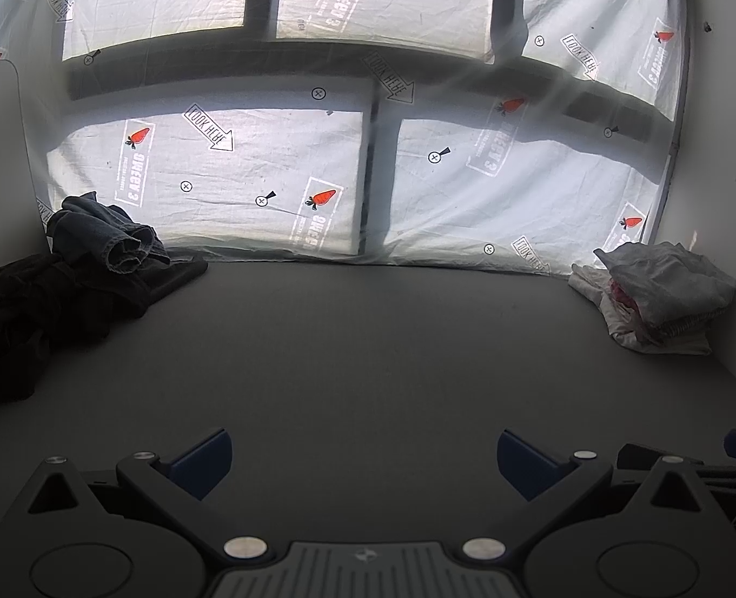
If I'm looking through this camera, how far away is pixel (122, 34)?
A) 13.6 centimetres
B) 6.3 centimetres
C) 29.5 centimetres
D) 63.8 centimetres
D)
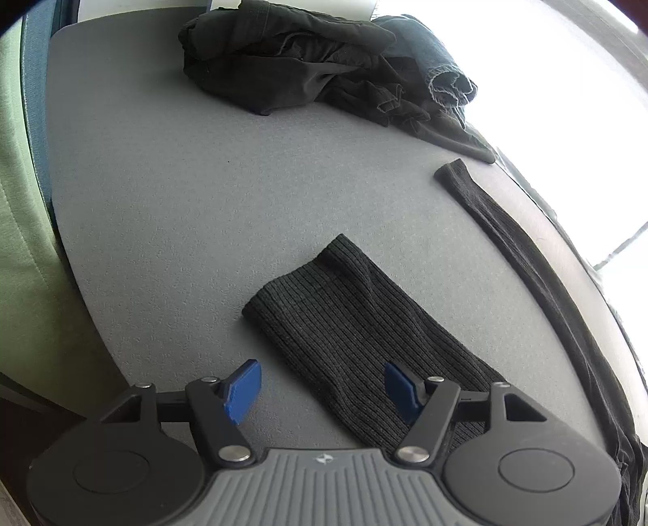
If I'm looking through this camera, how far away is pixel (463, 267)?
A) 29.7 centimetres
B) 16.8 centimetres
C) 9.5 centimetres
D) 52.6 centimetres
A)
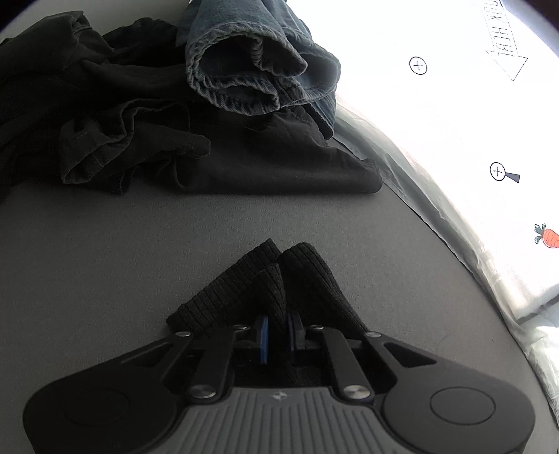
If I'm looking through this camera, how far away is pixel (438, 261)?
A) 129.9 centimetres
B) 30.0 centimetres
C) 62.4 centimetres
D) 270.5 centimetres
B)
